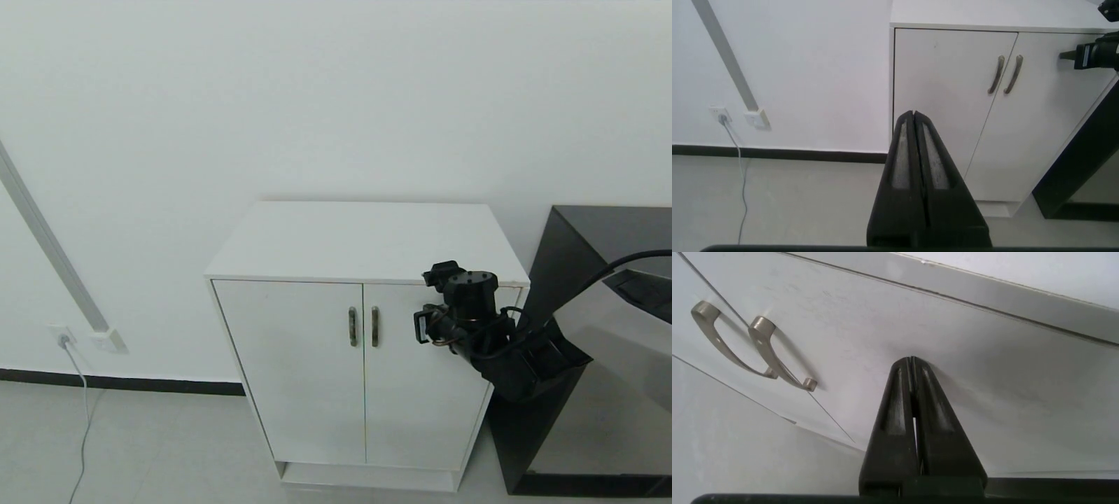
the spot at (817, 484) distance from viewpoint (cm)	70
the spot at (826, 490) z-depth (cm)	70
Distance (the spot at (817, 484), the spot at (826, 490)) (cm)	4
